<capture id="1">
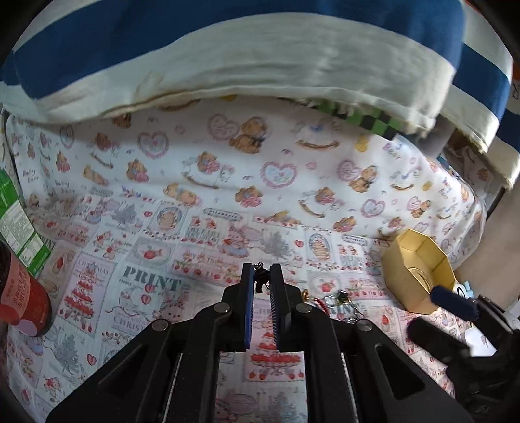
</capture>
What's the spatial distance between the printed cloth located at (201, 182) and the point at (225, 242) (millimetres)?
68
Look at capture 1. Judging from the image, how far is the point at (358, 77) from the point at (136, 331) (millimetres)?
207
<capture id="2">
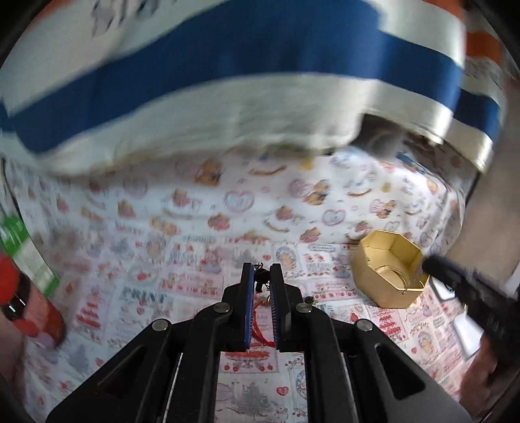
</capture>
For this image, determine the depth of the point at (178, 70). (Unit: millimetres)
102
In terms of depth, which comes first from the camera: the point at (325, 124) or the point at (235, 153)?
point at (325, 124)
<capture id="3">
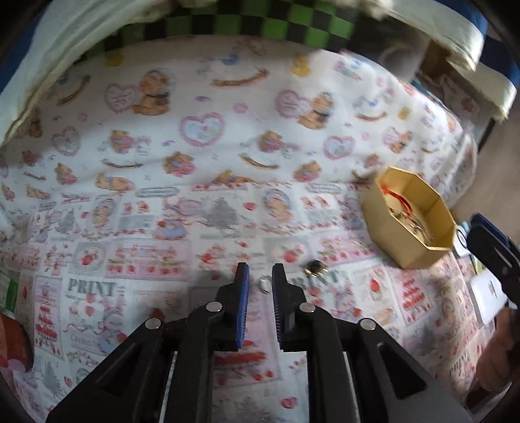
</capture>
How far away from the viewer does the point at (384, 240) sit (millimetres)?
168
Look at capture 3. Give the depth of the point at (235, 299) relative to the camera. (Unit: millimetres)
88
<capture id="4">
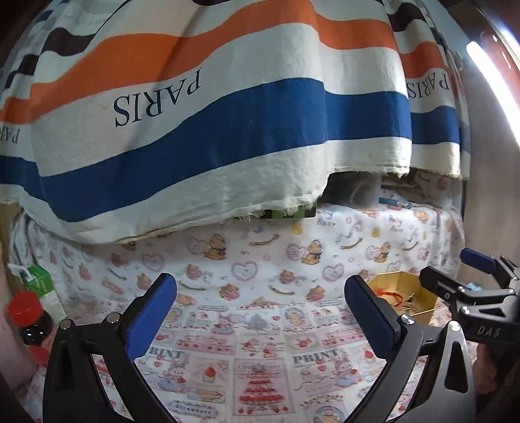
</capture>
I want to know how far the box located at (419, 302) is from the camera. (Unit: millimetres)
221
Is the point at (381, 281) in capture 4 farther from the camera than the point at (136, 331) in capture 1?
yes
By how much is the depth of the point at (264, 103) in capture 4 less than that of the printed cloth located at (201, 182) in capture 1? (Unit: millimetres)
58
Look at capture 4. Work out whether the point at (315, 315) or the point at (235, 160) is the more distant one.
point at (315, 315)
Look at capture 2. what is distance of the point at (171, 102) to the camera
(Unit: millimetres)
113
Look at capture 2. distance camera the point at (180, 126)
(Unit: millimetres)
122
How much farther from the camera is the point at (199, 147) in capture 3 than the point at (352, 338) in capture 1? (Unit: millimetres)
94
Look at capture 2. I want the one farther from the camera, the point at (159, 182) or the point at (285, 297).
point at (159, 182)
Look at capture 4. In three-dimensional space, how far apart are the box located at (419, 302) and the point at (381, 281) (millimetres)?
82
